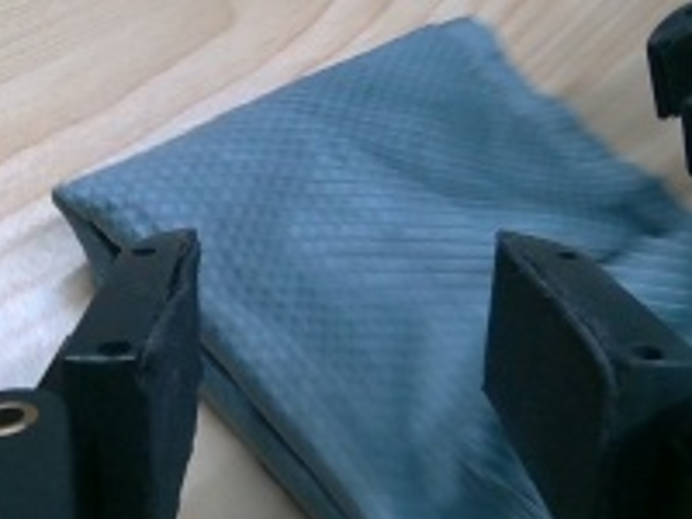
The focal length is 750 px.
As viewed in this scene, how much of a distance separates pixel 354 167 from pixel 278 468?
0.06 meters

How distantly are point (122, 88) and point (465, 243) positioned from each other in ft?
0.28

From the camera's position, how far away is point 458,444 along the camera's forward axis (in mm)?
130

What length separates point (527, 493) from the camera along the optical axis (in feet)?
0.41

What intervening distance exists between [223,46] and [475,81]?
0.213ft

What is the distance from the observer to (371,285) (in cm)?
14.6

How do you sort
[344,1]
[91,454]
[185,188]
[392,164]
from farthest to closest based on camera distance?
1. [344,1]
2. [392,164]
3. [185,188]
4. [91,454]

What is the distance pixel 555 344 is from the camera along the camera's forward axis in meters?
0.08

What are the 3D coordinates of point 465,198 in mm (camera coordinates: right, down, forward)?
(26, -14, 173)

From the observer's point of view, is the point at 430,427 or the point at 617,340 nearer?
the point at 617,340

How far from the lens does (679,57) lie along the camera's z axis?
0.546 feet

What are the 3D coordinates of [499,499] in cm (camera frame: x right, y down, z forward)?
(2.4, 3.8, 12.1)

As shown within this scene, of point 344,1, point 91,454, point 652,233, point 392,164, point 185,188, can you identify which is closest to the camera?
point 91,454

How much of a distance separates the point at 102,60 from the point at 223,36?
32 mm

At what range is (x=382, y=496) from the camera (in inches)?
5.02

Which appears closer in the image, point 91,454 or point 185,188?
point 91,454

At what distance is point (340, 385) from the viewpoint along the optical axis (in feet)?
0.44

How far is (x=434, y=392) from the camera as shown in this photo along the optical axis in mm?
136

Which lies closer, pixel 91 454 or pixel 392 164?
pixel 91 454

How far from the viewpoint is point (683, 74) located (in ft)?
0.55

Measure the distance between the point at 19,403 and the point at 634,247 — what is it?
151 millimetres

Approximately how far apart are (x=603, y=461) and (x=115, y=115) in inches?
5.12

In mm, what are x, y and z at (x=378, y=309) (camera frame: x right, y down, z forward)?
(6, 10, 144)
